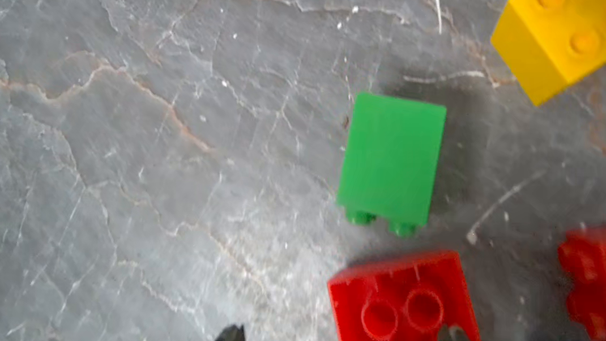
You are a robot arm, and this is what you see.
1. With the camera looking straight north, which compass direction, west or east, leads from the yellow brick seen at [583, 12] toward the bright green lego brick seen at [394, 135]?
west
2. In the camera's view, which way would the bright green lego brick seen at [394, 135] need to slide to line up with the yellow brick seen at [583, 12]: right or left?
right
